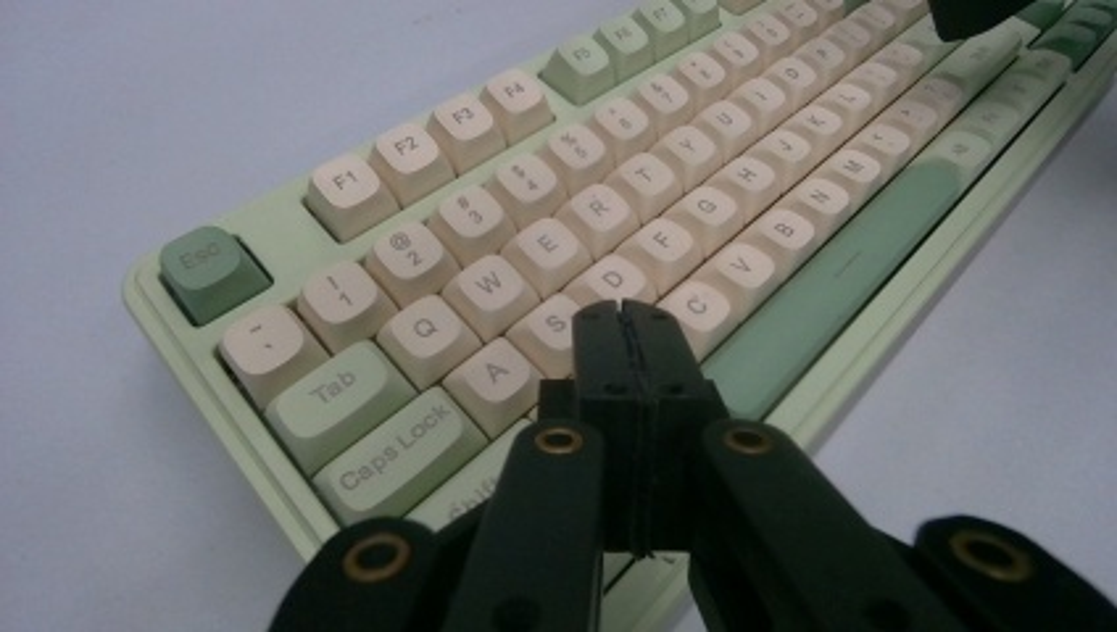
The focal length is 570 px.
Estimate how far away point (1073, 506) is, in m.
0.146
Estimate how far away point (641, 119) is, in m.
0.170
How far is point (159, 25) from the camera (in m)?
0.246
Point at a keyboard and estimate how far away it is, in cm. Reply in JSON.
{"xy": [749, 164], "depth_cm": 16.8}
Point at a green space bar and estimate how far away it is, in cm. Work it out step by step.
Position in the image: (757, 362)
Edge pixels: (813, 261), (859, 307)
Apparent span = √((859 - 813)² + (307 - 261)²) = 65 px
Physical span ≈ 1.6 cm
Distance = focal length × physical span / apparent span = 570 × 1.6 / 65 = 14.0 cm
